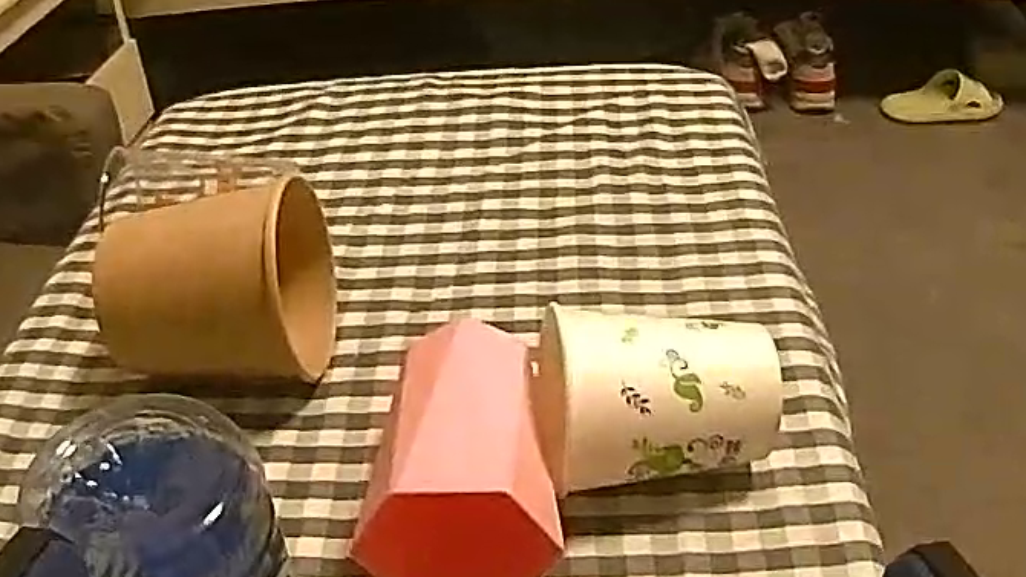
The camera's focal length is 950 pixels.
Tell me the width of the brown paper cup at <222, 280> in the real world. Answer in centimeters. 7.6 centimeters
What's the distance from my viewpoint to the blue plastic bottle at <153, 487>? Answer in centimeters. 24.0 centimeters
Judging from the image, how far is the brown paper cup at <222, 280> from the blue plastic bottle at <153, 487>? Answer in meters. 0.135 meters
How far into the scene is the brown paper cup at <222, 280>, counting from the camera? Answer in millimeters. 363 millimeters
